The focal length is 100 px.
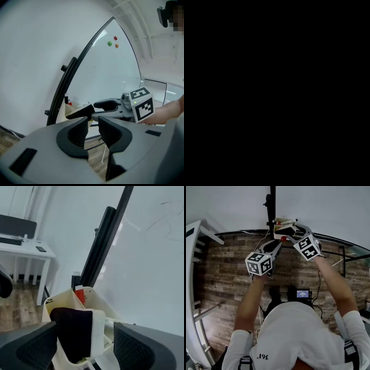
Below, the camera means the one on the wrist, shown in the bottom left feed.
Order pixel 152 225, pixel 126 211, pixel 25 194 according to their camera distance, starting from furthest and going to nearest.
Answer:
1. pixel 25 194
2. pixel 126 211
3. pixel 152 225

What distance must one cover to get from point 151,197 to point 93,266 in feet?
0.53

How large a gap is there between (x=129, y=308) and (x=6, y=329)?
49.12 inches

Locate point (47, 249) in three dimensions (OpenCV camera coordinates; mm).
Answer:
(-526, -343, 1145)

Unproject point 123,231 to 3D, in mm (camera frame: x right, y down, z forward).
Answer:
(55, -80, 164)

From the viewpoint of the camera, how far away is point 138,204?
0.14m

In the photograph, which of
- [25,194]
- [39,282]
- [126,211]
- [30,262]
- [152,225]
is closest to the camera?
[152,225]

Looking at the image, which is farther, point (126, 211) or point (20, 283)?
point (20, 283)

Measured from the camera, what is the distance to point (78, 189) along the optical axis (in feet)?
3.07

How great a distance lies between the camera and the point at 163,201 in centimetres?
10.9

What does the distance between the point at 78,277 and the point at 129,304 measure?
0.323 ft

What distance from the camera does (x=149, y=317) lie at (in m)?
0.13

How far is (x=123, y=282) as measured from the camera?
6.48 inches

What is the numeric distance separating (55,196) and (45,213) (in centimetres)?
29.0

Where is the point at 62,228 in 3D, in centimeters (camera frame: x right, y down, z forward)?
(-35.9, -60.5, 115.2)

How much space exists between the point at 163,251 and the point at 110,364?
22.2 centimetres

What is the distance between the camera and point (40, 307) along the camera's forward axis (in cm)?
129.3

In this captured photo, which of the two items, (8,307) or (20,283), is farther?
(20,283)

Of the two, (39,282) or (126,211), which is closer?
(126,211)

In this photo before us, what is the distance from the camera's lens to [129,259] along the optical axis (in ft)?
0.51

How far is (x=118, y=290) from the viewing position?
172 mm

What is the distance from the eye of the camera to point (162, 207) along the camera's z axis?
111 millimetres

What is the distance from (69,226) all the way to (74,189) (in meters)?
0.51
